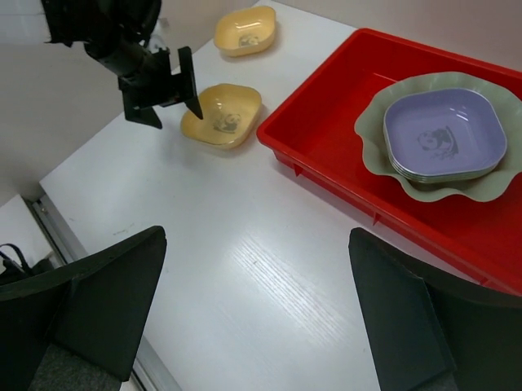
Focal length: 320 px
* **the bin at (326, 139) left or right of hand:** right
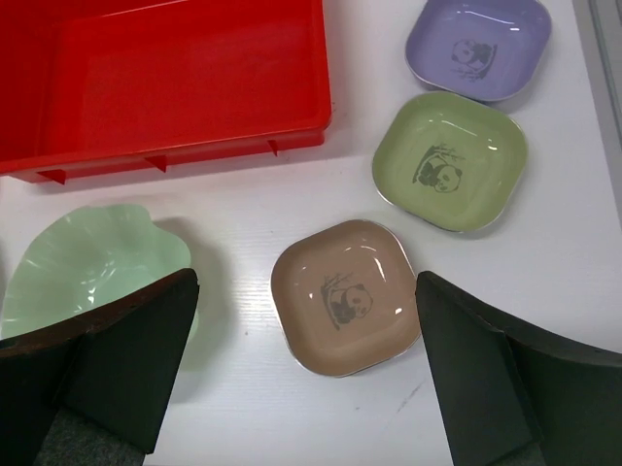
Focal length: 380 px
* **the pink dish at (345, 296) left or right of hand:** right
